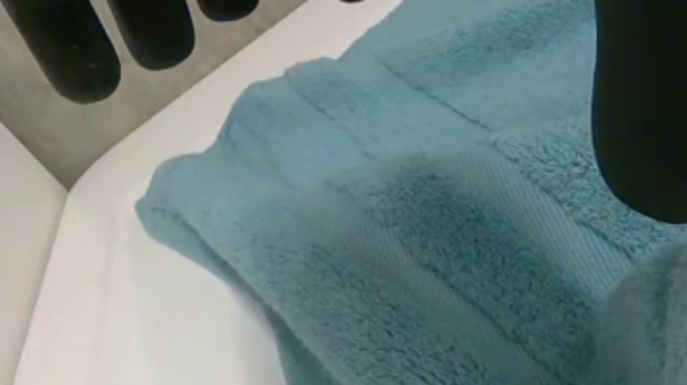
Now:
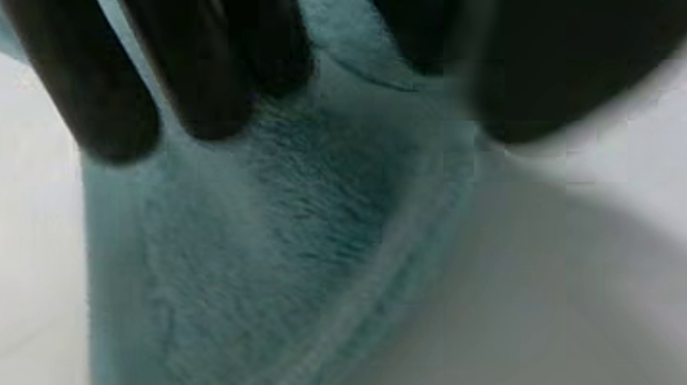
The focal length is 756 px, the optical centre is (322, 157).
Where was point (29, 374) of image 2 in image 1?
out of view
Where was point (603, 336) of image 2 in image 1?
out of view
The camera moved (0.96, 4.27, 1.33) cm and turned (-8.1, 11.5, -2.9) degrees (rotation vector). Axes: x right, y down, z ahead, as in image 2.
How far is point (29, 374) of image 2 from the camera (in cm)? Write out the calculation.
In image 1: out of view, so can't triangulate
Estimated depth: about 17.4 cm
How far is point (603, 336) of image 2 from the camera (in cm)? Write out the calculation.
In image 1: out of view, so can't triangulate
Estimated depth: about 11.7 cm
